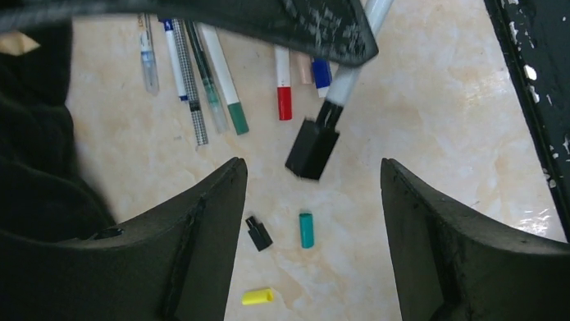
Could you estimate how far the black cap near (315, 142) is from the camera? (Unit: inches) 6 inches
Would the black cap near (315, 142) make it through a 1.2 inches-wide passage? True or false? true
How far does the green cap near (235, 109) sit from the yellow cap near (257, 296)? (Unit: inches) 7 inches
